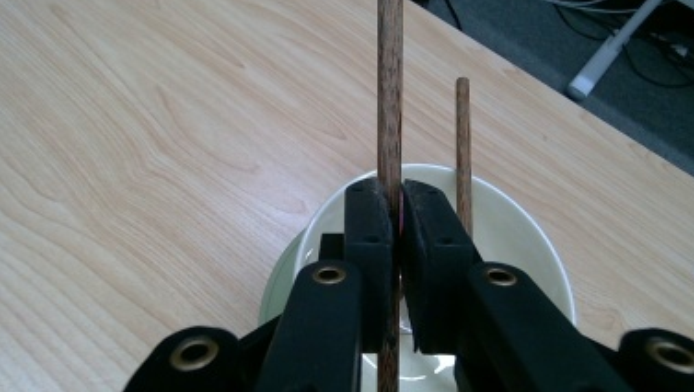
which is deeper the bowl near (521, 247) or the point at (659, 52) point at (659, 52)
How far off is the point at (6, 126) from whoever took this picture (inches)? 10.0
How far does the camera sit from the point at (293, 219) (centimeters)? 24.9
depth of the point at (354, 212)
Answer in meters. 0.089
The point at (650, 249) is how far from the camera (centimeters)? 27.4
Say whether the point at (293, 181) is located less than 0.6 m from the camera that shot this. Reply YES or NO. YES.
